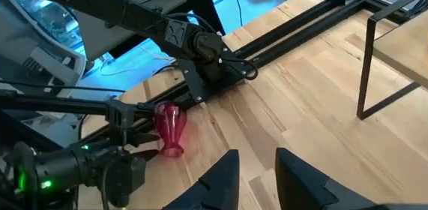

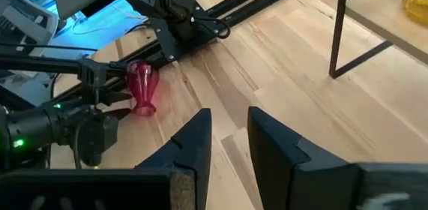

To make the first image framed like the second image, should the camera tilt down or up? down
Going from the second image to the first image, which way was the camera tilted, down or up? up
